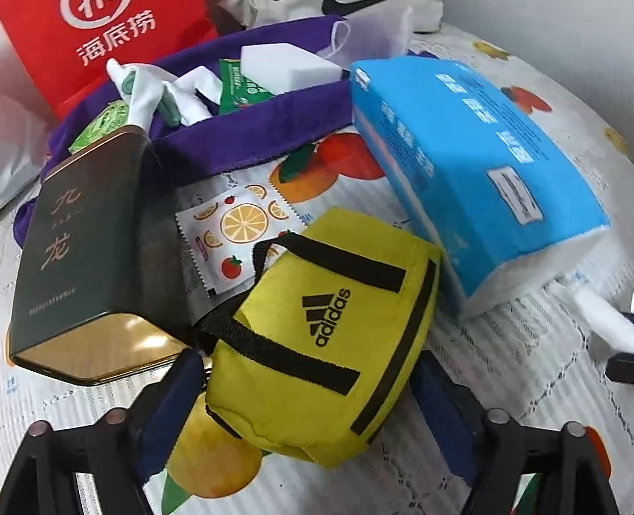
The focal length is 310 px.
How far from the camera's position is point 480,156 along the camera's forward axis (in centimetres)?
10.9

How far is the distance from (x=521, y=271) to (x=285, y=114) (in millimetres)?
158

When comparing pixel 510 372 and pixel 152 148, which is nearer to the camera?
pixel 510 372

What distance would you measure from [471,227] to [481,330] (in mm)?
59

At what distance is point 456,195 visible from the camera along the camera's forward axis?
0.105 m

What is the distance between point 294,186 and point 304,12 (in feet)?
0.934

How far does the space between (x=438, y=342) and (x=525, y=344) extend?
49 mm

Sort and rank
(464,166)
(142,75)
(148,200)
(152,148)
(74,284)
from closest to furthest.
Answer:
(74,284) < (464,166) < (148,200) < (152,148) < (142,75)

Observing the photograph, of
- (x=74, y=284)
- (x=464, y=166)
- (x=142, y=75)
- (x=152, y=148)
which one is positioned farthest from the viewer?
(x=142, y=75)

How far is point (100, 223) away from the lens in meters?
0.099

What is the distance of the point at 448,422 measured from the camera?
7.4cm

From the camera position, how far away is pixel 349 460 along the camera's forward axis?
0.342 ft

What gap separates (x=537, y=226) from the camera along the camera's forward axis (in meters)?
0.091

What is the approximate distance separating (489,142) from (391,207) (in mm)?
71

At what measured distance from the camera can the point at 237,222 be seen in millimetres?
169

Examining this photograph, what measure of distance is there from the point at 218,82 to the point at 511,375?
0.302 meters

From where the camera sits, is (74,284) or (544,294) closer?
(74,284)

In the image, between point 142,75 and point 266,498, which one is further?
point 142,75

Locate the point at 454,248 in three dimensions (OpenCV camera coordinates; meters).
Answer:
(0.056, -0.004, 0.116)

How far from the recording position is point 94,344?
89 mm

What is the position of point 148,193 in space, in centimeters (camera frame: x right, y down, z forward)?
(-8.2, -3.3, 13.1)

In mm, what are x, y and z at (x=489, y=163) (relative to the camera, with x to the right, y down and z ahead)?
(70, -39, 106)

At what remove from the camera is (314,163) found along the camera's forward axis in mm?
194
